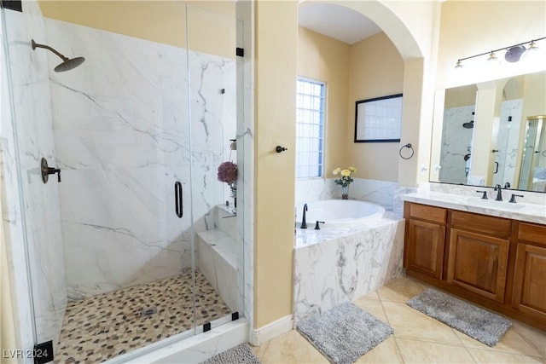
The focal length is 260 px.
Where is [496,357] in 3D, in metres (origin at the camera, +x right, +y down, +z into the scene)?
(1.42, 1.12, 1.65)

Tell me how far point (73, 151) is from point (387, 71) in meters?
3.47

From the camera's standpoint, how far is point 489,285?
2100mm

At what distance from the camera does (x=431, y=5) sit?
2.65 m

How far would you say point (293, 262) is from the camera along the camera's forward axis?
1.88m

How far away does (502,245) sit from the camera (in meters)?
2.02

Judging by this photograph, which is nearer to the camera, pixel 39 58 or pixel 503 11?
pixel 39 58

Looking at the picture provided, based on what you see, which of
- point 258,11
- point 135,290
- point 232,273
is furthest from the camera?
point 135,290

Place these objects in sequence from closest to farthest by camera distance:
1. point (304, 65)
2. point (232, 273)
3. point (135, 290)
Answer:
1. point (232, 273)
2. point (135, 290)
3. point (304, 65)

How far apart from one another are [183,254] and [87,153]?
129 centimetres

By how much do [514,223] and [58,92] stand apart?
366 centimetres

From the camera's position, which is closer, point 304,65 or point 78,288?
point 78,288

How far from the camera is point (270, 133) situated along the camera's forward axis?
1.68m

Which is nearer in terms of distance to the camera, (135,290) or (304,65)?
(135,290)

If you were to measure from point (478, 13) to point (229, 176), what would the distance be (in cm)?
283

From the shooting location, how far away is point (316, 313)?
203cm

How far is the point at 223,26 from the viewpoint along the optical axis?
2.40m

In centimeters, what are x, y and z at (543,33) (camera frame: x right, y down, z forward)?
(225, -124, 215)

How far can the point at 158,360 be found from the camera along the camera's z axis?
58.3 inches

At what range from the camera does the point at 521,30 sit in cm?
225

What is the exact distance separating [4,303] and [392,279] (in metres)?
2.83

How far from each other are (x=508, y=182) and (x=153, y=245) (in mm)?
3410

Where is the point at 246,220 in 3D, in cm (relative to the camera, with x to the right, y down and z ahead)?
(-18, 26, 173)
